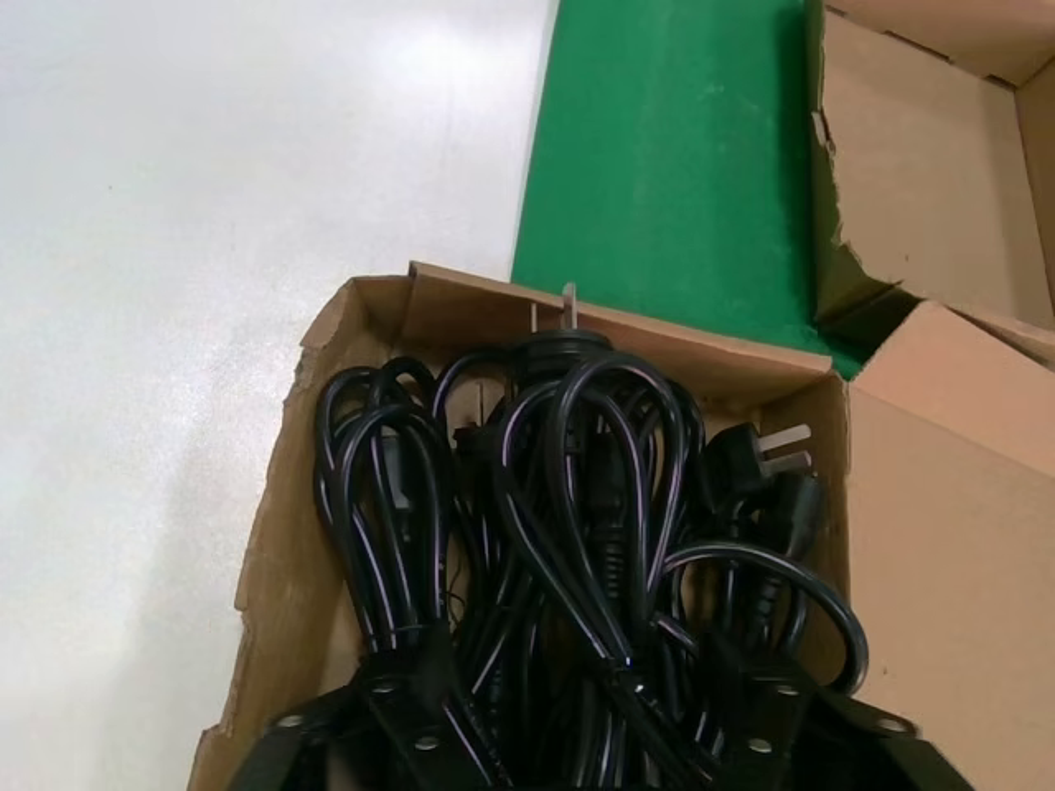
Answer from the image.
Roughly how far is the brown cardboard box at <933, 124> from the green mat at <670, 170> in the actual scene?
21.4 cm

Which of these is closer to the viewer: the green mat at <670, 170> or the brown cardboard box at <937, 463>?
the brown cardboard box

